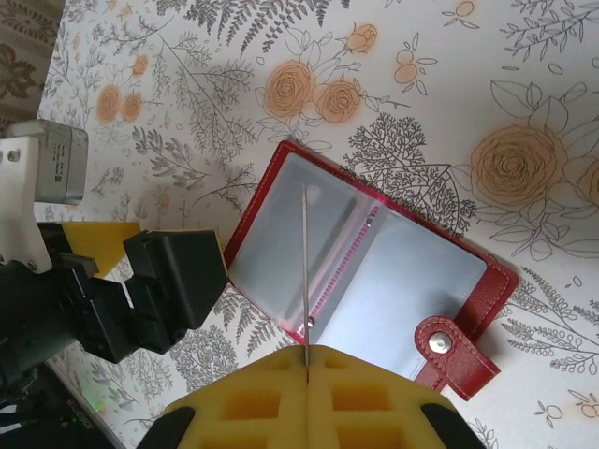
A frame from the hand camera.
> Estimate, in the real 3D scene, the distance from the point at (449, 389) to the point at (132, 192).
~29.4 centimeters
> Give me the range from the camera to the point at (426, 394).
~6.6 centimeters
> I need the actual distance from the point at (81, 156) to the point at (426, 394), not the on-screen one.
~21.6 centimeters
